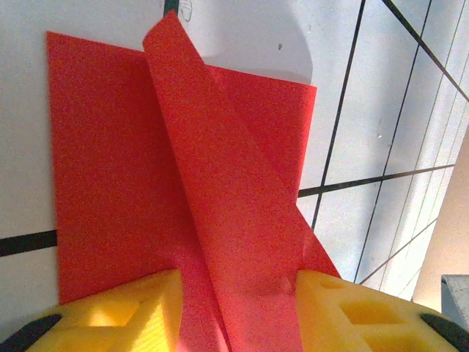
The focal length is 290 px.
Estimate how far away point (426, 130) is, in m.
0.285
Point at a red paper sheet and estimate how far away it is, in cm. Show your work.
Location: (251, 230)
Endpoints: (187, 196), (273, 171)
Size in pixels = √((273 - 187)² + (196 - 171)²) = 90 px
True size ≈ 2.4 cm
Depth = focal length · true size / size in pixels = 290 · 2.4 / 90 = 7.7 cm
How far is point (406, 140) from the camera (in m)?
0.243
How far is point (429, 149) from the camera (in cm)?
32.1
